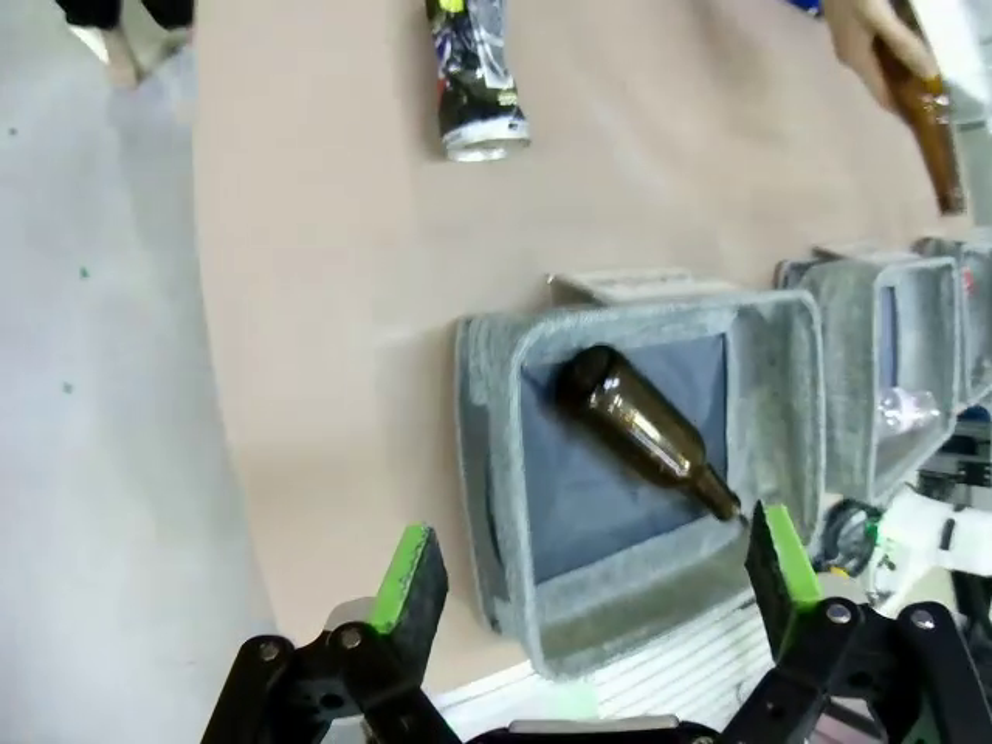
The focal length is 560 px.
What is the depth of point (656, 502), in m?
0.43
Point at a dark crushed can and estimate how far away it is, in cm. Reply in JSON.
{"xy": [471, 76], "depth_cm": 30.5}
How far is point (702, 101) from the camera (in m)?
0.44
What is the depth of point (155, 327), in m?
0.98
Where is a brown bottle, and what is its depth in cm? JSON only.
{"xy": [645, 434], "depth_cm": 36.7}
